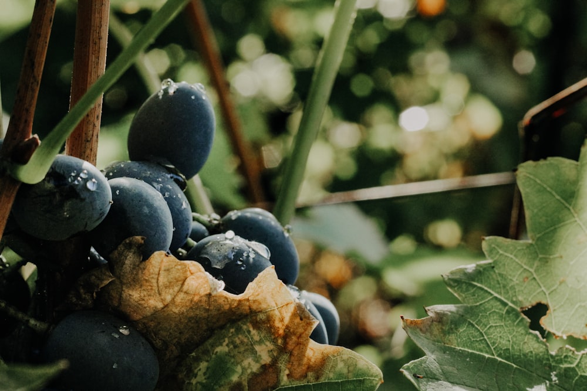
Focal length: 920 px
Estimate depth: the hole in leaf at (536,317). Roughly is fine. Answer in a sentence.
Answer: It's 20 cm away.
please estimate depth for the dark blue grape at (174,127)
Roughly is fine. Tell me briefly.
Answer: Roughly 15 cm from the viewpoint.
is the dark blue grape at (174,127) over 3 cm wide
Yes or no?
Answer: no
